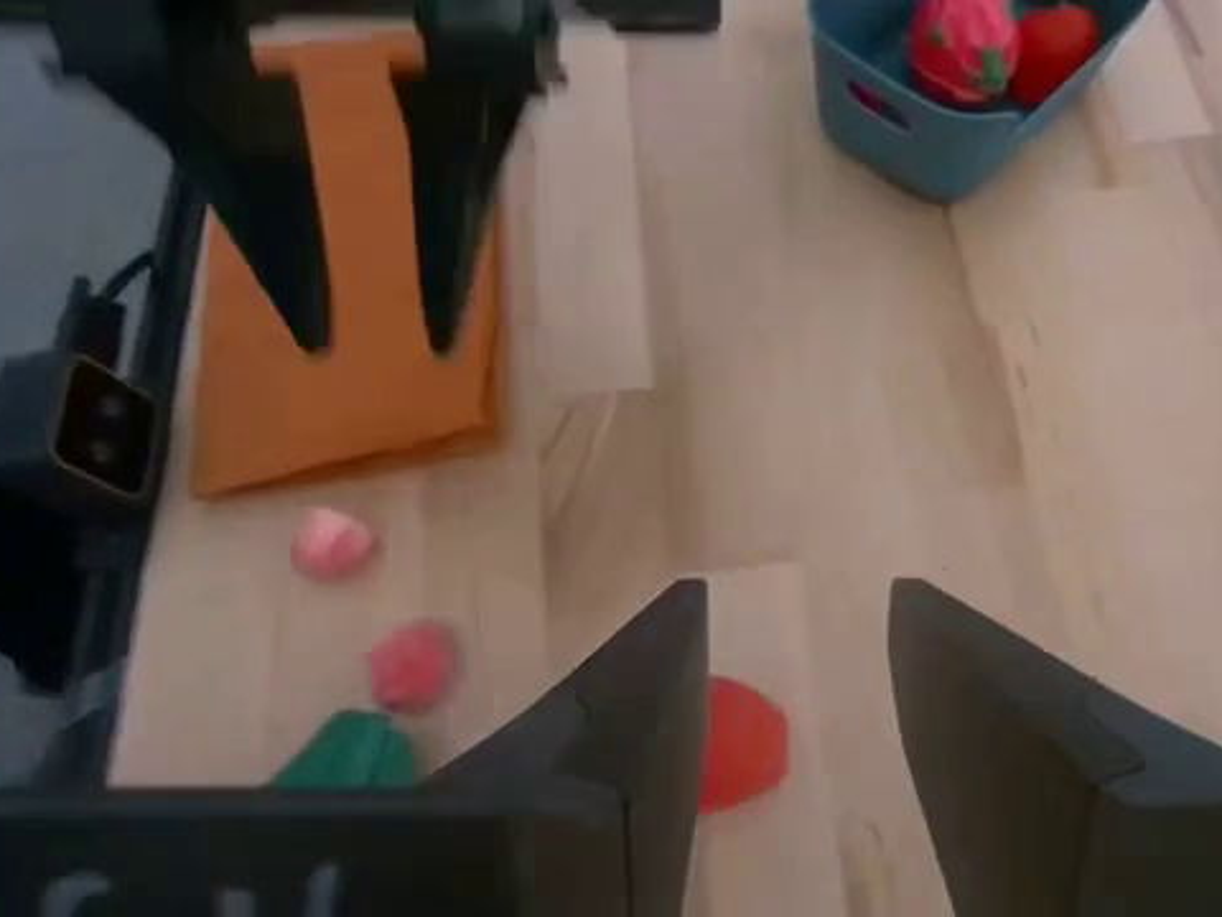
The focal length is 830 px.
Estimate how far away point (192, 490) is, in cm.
30.8
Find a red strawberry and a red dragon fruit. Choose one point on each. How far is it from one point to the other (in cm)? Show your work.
Red strawberry: at (1052, 52), depth ≈ 36.3 cm
Red dragon fruit: at (961, 36), depth ≈ 34.6 cm
Gap in the image plane ≈ 4.5 cm
Depth gap = 36.3 − 34.6 = 1.7 cm
Straight-line distance = √(gap in the image plane² + depth gap²) = √(4.5² + 1.7²) = 4.8 cm
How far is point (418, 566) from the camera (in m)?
0.308
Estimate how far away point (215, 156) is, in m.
0.187
